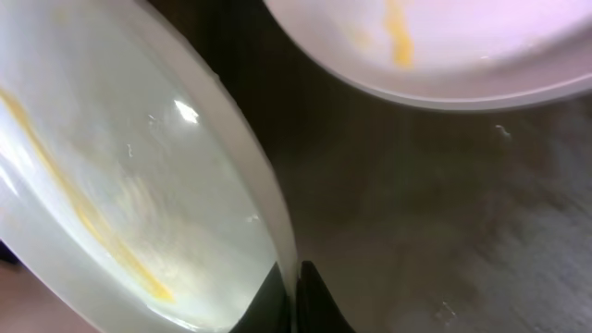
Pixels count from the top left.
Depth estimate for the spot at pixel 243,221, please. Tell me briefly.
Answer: The spot at pixel 243,221 has a depth from the camera of 10.5 centimetres.
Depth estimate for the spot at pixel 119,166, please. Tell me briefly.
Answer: The spot at pixel 119,166 has a depth from the camera of 12.0 centimetres.
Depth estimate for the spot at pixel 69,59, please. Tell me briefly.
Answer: The spot at pixel 69,59 has a depth from the camera of 10.7 centimetres.
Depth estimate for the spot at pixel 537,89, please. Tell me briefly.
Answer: The spot at pixel 537,89 has a depth from the camera of 11.9 centimetres.
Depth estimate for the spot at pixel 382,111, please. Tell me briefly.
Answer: The spot at pixel 382,111 has a depth from the camera of 14.9 centimetres.
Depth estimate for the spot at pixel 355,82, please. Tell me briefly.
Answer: The spot at pixel 355,82 has a depth from the camera of 14.7 centimetres.
